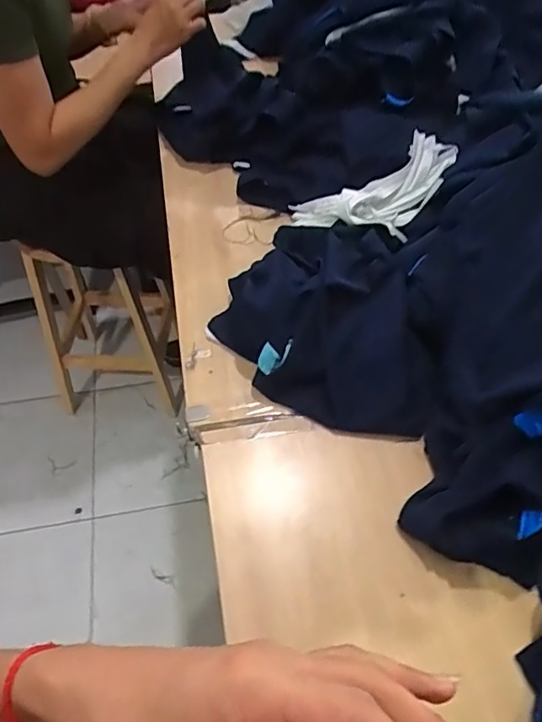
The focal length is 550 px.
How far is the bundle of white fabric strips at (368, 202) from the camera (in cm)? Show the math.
Edges: (293, 225), (435, 137)
Real size ≈ 24.2 cm
Size in pixels = √((435 - 293)² + (225 - 137)²) = 167 px
Depth = focal length · real size / size in pixels = 550 · 24.2 / 167 = 79.7 cm
